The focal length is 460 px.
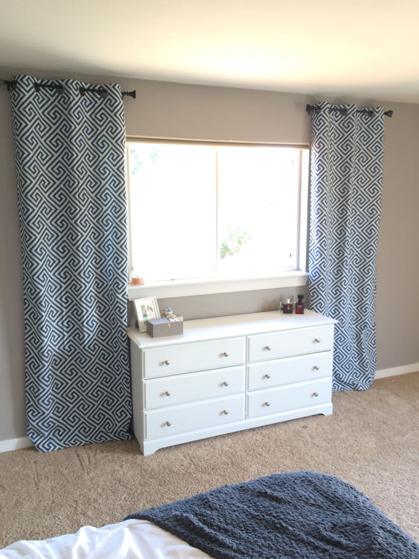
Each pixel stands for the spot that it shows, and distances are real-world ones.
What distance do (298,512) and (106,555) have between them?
63 cm

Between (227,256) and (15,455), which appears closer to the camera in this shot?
(15,455)

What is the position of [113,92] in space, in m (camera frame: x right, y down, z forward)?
(-0.59, -1.13, 2.77)

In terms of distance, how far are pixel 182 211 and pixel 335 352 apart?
1.68 m

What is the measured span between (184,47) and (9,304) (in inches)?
71.3

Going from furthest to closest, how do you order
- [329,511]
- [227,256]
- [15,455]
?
1. [227,256]
2. [15,455]
3. [329,511]

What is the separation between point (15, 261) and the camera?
2807 millimetres

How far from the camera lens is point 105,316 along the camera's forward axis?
298cm

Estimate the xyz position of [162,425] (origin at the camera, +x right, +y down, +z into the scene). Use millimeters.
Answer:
(-297, 926, 2891)

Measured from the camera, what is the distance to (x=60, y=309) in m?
2.86

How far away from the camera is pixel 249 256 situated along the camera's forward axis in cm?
357

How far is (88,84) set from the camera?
2.75m

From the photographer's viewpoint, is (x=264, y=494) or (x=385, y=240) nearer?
(x=264, y=494)

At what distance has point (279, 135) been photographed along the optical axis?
11.1ft

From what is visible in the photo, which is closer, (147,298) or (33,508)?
(33,508)

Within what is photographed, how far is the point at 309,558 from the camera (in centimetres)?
131

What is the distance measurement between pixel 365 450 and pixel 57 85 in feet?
9.61

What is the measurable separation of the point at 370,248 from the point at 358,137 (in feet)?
2.89

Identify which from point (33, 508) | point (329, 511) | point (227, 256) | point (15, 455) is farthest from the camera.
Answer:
point (227, 256)

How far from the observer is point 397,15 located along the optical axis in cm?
195

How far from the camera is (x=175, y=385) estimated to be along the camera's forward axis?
2881mm

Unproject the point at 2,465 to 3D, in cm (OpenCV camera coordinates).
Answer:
(-125, 112, 275)

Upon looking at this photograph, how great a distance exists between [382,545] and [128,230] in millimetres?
2341
